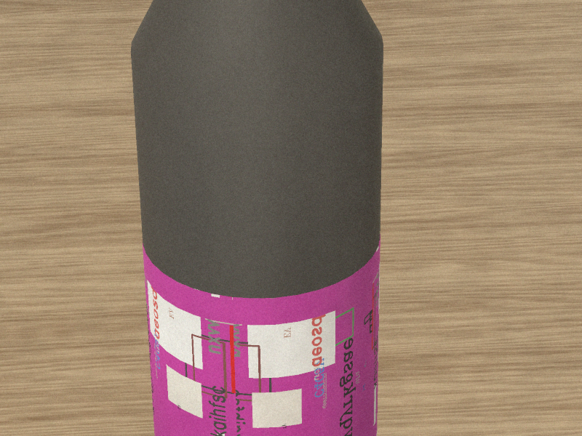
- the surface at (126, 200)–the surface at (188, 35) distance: 2.1 m
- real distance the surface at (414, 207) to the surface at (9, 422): 0.7 m
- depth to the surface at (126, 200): 2.7 m
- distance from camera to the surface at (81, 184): 2.7 m
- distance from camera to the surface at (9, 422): 2.2 m
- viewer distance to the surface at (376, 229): 0.6 m
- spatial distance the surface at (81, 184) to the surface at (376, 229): 2.1 m
